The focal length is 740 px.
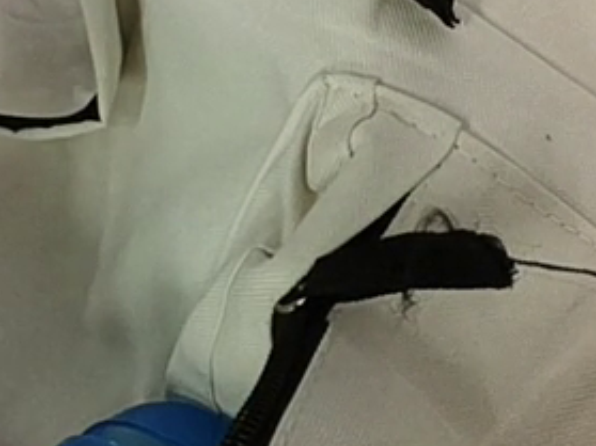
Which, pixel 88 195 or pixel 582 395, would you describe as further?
pixel 88 195

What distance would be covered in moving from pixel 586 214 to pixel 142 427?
141 mm

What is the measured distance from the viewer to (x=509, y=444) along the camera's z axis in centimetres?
18.8

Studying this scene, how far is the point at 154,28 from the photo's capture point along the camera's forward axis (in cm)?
23.7

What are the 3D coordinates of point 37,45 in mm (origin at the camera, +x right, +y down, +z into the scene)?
(-100, -68, 265)

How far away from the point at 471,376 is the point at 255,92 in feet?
0.321

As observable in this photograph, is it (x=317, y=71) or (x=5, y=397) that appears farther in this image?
(x=5, y=397)

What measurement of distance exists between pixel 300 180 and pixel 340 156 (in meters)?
0.012

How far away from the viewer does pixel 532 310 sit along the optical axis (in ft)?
0.661

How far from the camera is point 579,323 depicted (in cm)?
20.1

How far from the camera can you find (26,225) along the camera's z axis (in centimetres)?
27.2

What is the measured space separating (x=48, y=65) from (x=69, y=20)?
0.020 metres

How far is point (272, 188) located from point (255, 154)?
18 millimetres

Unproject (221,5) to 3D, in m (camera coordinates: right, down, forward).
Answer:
(-0.022, -0.063, 0.207)

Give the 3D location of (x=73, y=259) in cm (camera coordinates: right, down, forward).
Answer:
(-8.7, 1.4, 27.6)

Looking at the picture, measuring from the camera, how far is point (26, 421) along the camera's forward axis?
0.796ft

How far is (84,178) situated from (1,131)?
0.125 ft

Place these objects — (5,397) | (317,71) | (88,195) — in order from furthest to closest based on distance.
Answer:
1. (88,195)
2. (5,397)
3. (317,71)

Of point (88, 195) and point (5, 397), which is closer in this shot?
point (5, 397)

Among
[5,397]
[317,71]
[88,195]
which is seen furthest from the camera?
[88,195]

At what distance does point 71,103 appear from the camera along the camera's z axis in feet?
0.881

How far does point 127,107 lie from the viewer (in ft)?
0.877

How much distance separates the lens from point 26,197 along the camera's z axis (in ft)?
0.898
